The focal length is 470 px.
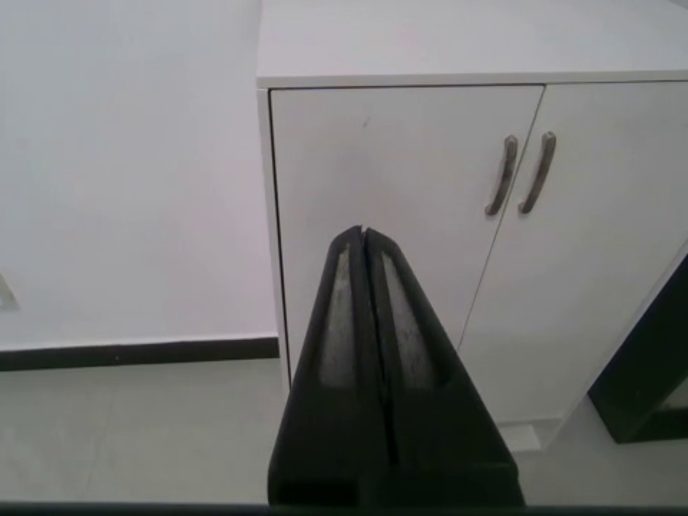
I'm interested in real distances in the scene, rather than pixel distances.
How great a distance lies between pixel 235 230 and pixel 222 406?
1.483 ft

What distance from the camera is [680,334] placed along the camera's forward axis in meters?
0.897

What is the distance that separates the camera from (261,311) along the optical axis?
43.51 inches

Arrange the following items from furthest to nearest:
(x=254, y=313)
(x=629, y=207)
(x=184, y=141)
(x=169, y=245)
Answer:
(x=254, y=313) → (x=169, y=245) → (x=184, y=141) → (x=629, y=207)

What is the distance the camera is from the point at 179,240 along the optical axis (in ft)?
3.067

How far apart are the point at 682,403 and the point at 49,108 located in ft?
4.415

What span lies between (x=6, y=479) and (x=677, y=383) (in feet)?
4.528

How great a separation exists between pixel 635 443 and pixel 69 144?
1351mm

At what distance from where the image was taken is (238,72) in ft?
2.402

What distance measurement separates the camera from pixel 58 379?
112.6cm

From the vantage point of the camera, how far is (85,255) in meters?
0.937

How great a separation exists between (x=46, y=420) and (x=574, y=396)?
1.149 m

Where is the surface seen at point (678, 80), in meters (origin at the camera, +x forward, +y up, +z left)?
(0.489, 0.180, -0.339)

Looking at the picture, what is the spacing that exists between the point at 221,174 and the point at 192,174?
0.051 meters

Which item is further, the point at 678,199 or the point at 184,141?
the point at 184,141

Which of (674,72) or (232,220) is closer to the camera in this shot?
(674,72)

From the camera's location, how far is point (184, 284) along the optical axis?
40.09 inches

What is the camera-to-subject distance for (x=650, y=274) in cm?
68.8

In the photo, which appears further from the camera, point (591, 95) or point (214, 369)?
point (214, 369)

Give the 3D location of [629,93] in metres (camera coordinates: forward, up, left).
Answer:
(0.492, 0.169, -0.292)

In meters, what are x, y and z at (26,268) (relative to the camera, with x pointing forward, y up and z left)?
(0.943, -0.022, 0.663)

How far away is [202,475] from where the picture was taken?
99.7 cm

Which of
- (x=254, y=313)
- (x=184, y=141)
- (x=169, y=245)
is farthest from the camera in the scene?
(x=254, y=313)
